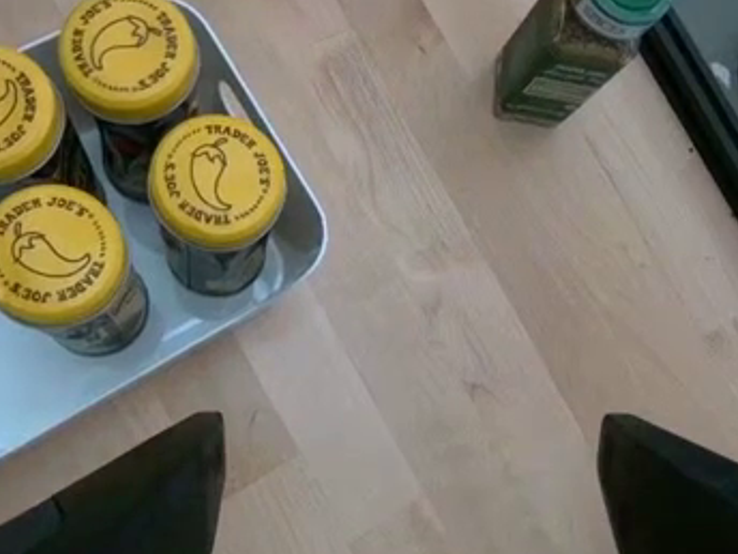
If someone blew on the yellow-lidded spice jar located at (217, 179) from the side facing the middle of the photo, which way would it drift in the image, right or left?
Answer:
left
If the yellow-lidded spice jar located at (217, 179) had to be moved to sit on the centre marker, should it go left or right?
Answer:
right
